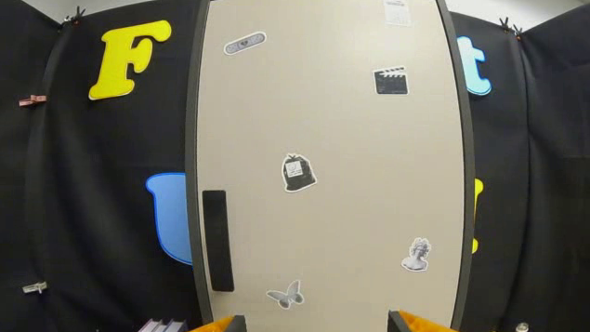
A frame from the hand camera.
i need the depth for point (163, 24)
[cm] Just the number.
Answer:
87.9
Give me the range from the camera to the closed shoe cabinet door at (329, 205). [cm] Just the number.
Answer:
39.0
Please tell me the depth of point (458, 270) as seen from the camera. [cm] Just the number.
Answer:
36.5
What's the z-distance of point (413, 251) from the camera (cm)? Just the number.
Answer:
37.5
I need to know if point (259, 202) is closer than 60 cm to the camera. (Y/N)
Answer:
Y
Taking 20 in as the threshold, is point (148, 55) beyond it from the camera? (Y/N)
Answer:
Y
